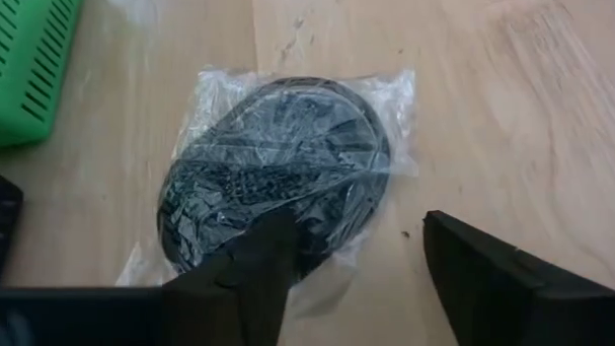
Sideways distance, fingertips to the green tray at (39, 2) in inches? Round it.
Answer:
6 inches left
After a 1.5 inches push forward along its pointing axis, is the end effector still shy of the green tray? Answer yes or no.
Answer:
Yes
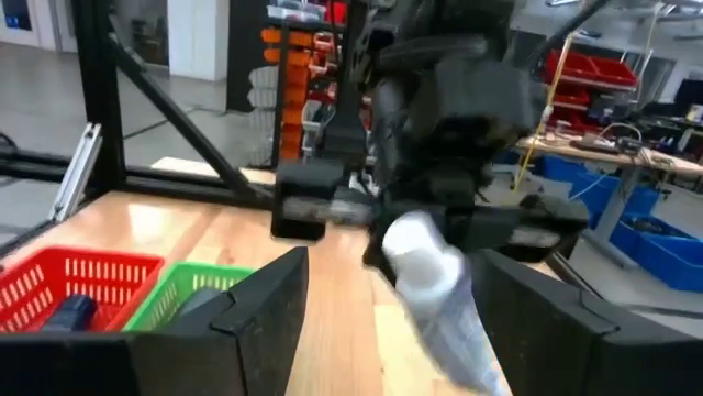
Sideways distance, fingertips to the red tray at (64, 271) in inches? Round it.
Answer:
11 inches left
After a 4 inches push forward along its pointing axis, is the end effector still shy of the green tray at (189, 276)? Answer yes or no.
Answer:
Yes
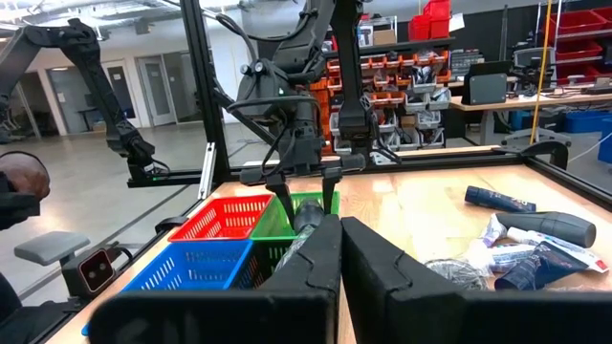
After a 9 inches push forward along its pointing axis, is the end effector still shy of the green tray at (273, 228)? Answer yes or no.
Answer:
Yes
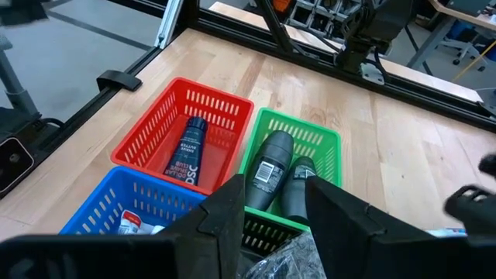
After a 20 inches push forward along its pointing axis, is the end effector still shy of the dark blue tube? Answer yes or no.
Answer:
No
